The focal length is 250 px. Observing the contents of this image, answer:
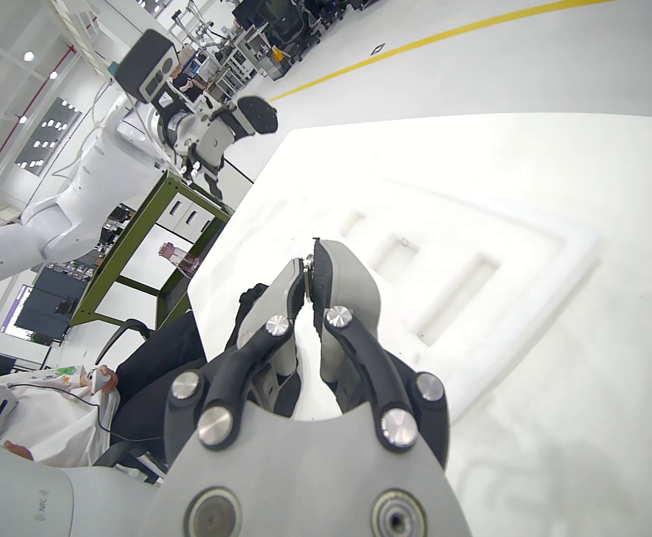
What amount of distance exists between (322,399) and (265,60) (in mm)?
4586

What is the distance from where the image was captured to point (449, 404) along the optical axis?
18.1 centimetres

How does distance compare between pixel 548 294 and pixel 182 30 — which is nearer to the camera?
pixel 548 294

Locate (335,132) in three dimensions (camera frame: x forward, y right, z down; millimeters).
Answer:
(550, 34, -286)

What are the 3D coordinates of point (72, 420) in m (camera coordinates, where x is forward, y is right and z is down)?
(0.606, -0.690, 0.458)

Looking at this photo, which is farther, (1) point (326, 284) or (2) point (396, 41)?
(2) point (396, 41)

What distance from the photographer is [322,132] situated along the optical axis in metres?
0.59

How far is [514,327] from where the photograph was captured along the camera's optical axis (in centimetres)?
17.5

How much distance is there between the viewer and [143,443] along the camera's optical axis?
1.967 ft

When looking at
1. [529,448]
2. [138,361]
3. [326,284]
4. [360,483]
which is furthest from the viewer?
[138,361]

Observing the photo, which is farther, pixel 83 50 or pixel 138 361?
pixel 83 50

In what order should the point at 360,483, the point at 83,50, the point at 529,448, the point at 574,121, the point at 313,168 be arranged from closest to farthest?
1. the point at 360,483
2. the point at 529,448
3. the point at 574,121
4. the point at 313,168
5. the point at 83,50

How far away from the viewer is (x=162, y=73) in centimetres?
25.2

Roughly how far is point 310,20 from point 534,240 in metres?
4.21

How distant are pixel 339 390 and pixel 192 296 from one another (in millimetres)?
701

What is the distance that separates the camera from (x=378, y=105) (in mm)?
1608

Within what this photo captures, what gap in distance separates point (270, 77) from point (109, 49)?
129.83 inches

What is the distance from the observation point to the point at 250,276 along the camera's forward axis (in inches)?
20.79

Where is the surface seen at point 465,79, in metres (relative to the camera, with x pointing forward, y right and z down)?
(1.221, 0.773, -0.947)

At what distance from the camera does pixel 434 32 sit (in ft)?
5.16

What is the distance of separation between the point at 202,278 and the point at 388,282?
58.3 cm

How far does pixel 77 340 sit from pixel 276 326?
19.178 feet

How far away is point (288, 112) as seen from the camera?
2.63m
